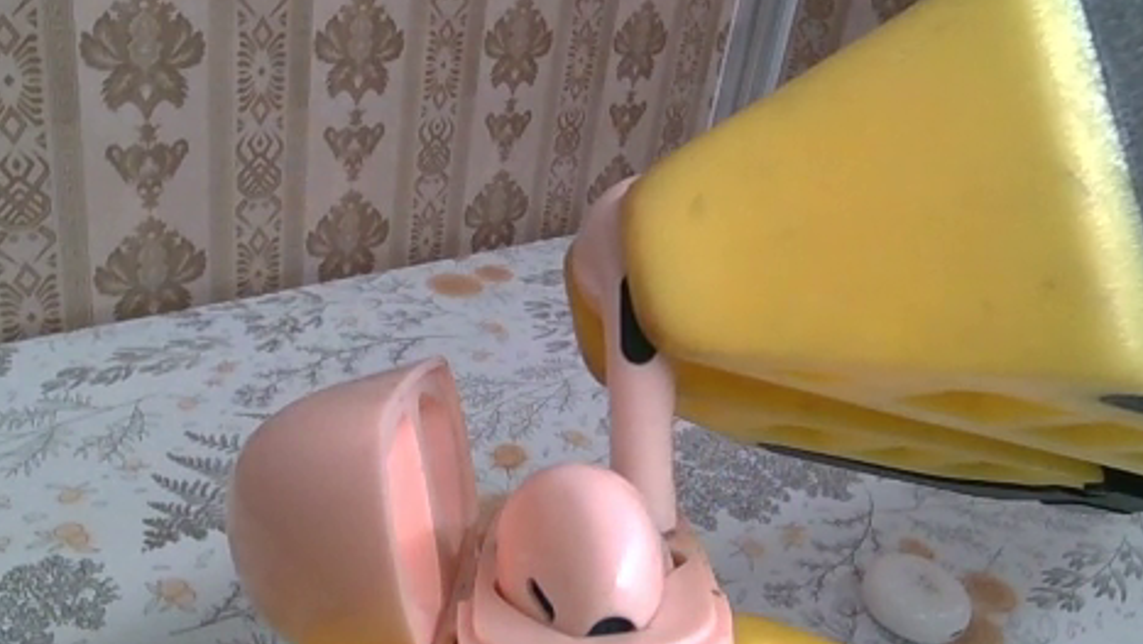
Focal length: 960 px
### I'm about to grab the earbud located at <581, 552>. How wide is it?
1.2 centimetres

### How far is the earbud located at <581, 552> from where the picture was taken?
6.7 centimetres

